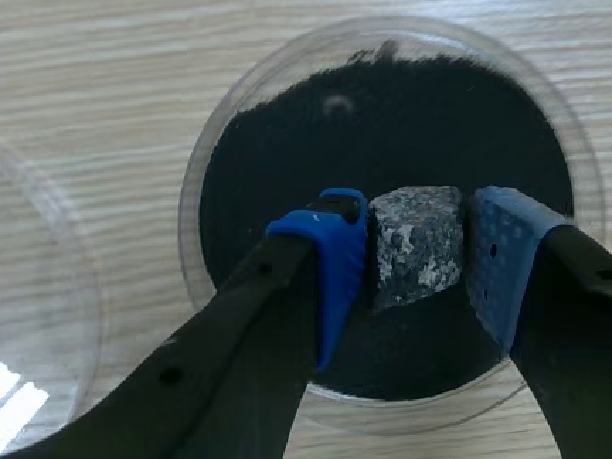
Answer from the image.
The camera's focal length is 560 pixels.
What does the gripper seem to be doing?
It seems to be picking up a rough, speckled stone from a round dish or placing it there.

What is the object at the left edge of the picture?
Part of a clear, round dish or lid

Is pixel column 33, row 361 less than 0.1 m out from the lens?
No.

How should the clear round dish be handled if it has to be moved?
Keep it level and move it slowly so nothing in it spills or slides out.

